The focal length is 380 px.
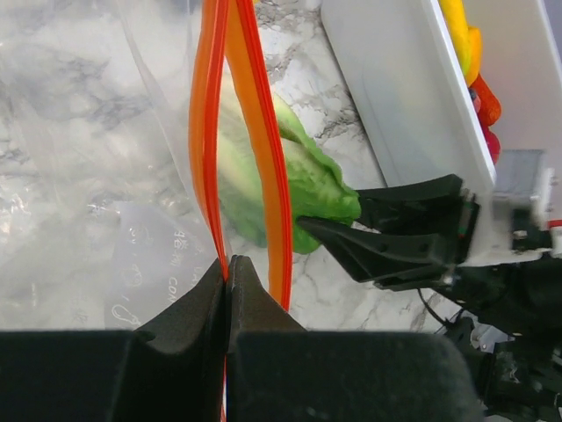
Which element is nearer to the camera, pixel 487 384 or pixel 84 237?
pixel 84 237

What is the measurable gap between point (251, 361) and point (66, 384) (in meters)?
0.015

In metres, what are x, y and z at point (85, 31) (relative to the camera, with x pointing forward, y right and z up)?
(0.302, -0.161, 0.149)

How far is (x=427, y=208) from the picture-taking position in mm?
309

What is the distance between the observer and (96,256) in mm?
287

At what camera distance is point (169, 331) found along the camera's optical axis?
74 millimetres

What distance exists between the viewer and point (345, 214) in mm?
337

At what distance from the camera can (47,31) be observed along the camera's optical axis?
28.4 cm

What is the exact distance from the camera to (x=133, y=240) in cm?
30.7

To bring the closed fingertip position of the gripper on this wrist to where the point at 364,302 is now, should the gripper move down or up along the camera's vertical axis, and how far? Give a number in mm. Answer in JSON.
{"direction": "down", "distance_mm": 93}

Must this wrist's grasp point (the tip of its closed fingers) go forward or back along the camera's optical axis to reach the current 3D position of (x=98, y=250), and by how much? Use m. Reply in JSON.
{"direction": "forward", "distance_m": 0.141}

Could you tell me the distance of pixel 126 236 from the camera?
11.97 inches

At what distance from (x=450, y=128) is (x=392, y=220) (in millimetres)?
147

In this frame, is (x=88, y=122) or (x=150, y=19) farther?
(x=150, y=19)

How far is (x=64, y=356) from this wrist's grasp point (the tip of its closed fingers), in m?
0.117

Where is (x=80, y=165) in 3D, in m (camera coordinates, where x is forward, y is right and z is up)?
(0.287, -0.158, 0.036)

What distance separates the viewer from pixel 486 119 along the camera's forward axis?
601 millimetres

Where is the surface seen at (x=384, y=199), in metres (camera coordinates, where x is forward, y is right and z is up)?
(0.322, 0.084, 0.010)

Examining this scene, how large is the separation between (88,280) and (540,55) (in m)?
0.658

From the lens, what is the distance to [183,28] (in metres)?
0.360

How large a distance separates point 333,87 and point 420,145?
12.9 cm

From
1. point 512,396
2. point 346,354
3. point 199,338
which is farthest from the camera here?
point 512,396

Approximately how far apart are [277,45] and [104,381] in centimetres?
45.3

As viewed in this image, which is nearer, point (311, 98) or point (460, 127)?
point (460, 127)

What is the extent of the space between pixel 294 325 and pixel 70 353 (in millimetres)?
56

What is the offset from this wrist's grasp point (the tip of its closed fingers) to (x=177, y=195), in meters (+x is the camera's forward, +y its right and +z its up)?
(0.189, -0.073, 0.034)

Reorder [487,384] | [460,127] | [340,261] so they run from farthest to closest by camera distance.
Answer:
[487,384], [460,127], [340,261]
